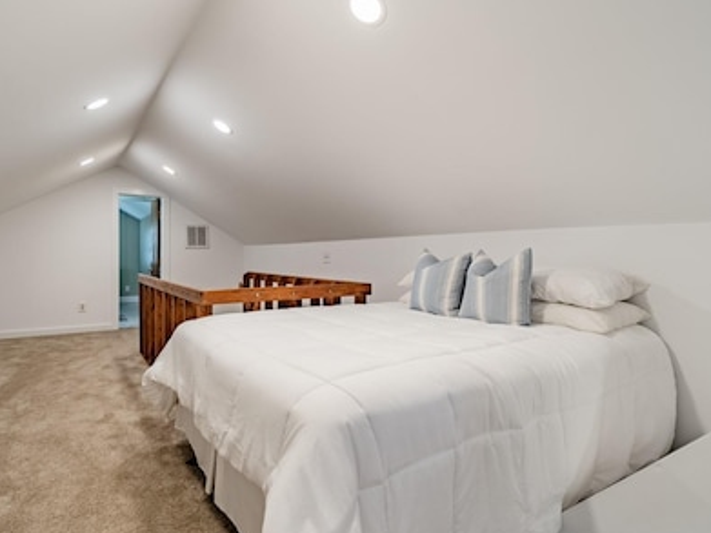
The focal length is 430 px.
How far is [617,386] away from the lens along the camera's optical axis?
1.86 metres

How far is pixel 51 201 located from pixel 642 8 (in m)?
5.97

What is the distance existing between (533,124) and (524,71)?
286mm

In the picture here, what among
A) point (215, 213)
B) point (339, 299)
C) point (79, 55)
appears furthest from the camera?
point (215, 213)

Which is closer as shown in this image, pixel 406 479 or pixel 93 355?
pixel 406 479

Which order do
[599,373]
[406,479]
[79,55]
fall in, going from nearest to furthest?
[406,479] < [599,373] < [79,55]

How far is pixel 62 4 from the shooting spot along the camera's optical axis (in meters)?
1.62

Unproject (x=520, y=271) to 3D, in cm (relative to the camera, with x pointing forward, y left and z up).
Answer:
(222, -77, -3)

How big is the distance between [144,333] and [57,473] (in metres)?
2.27

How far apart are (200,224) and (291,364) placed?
214 inches

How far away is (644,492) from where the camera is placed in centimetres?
153

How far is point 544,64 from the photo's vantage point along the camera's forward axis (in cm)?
178

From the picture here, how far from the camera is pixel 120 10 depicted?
1.90m

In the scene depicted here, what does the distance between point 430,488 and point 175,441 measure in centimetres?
166

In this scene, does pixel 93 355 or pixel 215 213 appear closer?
pixel 93 355

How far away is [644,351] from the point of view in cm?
205

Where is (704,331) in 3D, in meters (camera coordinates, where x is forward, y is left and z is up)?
(2.10, -1.49, -0.28)

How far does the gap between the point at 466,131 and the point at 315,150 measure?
1.20m

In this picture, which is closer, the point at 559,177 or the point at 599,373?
the point at 599,373

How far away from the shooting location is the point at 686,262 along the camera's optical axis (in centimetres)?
217

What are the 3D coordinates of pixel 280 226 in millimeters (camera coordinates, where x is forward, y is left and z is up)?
(4891, 896, 461)

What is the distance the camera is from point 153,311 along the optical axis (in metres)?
3.66

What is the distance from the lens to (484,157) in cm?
239
